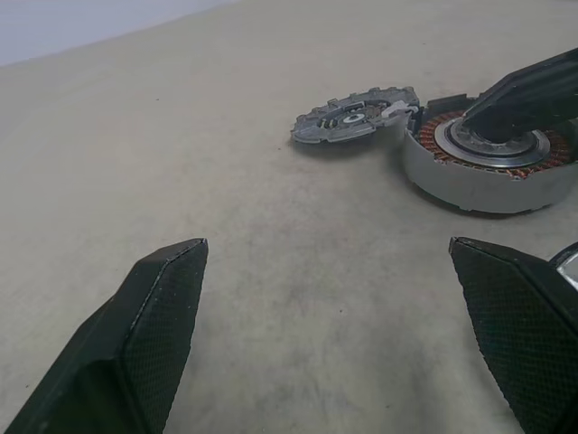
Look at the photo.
Prompt: Could you figure out which of the surface at 375,413 and the surface at 200,174 is farther away?
Response: the surface at 200,174

Prompt: depth from camera for the surface at 393,177
Response: ~18.1 centimeters

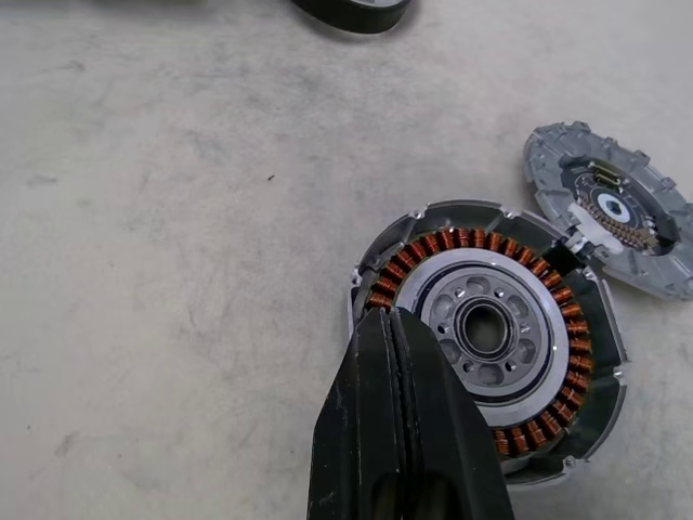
Prompt: Could you figure out which of the surface at 435,96 and the surface at 614,211 is farther away?
Response: the surface at 435,96

Prompt: depth from camera for the surface at 20,174
Response: ~14.1 centimeters

